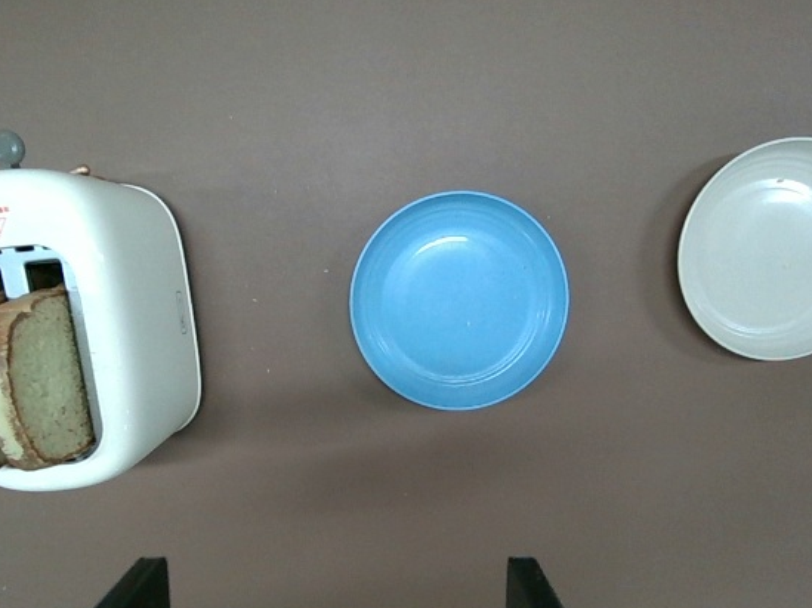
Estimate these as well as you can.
What's the hand-relative offset to the toaster in mm?

left by 227 mm, up by 123 mm and forward by 218 mm

teleop check: sideways distance from claw to the blue plate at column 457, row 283 in mm?

right by 85 mm

vertical offset of the blue plate from the tool axis in the tool frame in mm?

up by 94 mm

Would the hand remain short of the blue plate following a 200 mm forward move along its axis? Return a boolean.

true

